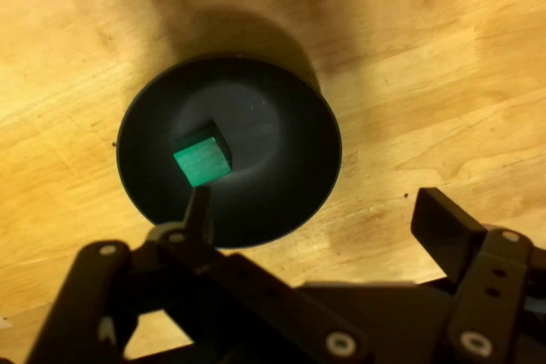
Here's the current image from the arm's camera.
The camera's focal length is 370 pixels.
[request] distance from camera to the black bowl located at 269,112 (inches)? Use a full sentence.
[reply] From the viewpoint of this photo, the black bowl located at 269,112 is 13in away.
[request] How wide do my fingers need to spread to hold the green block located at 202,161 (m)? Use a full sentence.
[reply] The green block located at 202,161 has a width of 0.04m.
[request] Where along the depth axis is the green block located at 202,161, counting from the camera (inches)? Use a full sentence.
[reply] From where the picture was taken, the green block located at 202,161 is about 13in away.
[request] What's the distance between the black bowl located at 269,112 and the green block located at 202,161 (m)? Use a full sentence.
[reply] Between the black bowl located at 269,112 and the green block located at 202,161, the distance is 0.08m.
